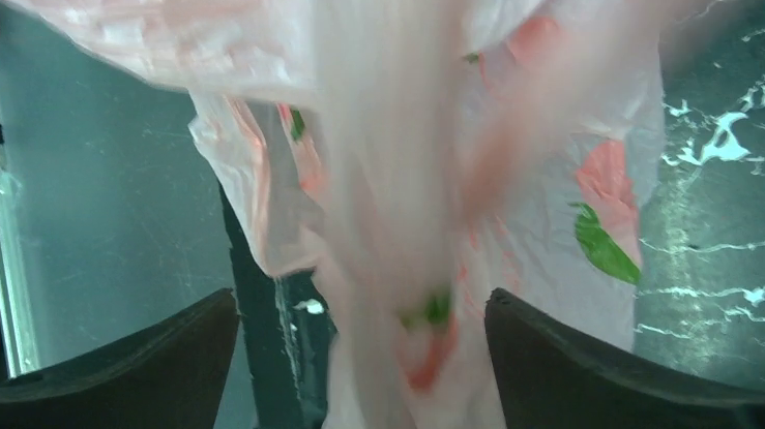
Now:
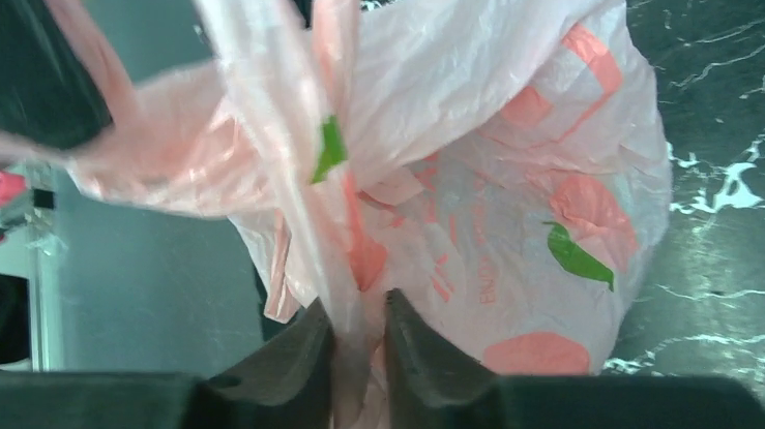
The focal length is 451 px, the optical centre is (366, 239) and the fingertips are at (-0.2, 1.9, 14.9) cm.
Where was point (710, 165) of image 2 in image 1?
[702, 114]
